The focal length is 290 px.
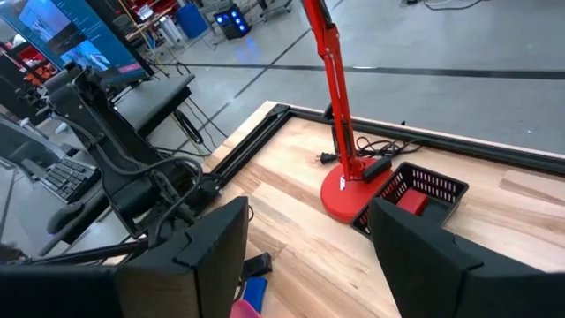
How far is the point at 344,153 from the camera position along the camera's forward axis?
50.0 centimetres

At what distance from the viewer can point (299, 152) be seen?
0.742 m

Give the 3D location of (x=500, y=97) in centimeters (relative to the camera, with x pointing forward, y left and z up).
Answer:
(168.0, -129.0, 37.3)

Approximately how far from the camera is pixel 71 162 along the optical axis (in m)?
1.195

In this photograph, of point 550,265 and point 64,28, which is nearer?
point 550,265

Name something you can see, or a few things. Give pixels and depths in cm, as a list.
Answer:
- black basket (415, 191): 49.6 cm

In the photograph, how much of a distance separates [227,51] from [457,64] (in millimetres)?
3855

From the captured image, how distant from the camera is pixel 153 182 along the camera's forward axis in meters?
0.420

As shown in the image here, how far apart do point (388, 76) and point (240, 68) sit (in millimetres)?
2346

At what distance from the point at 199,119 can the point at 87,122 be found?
312.1 cm

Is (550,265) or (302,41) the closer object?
(550,265)

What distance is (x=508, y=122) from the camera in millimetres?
1537

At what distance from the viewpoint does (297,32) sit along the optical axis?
4.053 metres

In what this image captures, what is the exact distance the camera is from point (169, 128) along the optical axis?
10.950 feet

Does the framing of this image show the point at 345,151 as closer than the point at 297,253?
Yes

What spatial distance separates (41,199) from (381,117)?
1935 mm

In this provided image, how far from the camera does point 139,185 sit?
413mm

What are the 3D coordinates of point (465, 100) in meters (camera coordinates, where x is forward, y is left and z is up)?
(1.787, -1.148, 0.379)
